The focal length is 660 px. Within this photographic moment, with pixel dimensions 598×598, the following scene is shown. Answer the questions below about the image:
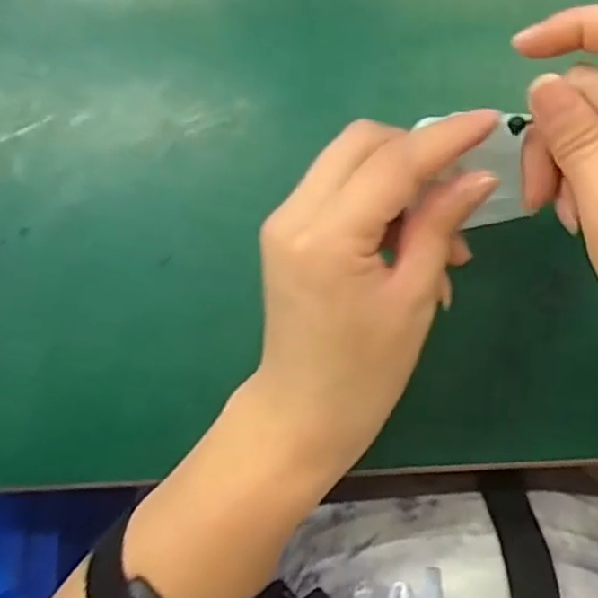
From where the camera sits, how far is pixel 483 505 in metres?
0.340

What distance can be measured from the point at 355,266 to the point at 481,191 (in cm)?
5.6

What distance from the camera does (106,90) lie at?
0.333 metres

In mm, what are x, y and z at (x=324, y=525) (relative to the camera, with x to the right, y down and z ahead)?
(17, 119, 368)

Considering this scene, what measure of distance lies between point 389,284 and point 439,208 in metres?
0.033

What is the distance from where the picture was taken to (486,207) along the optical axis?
25.8cm

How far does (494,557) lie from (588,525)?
6.7 centimetres

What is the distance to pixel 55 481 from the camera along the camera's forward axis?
1.102 feet

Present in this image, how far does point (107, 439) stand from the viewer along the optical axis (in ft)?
1.103

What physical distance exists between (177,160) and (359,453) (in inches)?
6.47

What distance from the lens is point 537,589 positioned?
300mm

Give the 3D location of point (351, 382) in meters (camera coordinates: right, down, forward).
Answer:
(0.019, 0.027, 0.225)

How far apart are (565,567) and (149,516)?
19.0 cm

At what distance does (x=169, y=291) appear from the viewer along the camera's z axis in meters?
0.336

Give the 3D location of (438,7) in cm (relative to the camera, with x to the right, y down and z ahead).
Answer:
(8.3, -17.2, 36.9)

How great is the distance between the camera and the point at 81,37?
0.332 metres

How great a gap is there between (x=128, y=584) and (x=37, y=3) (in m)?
0.265

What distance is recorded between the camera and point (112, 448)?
0.337m
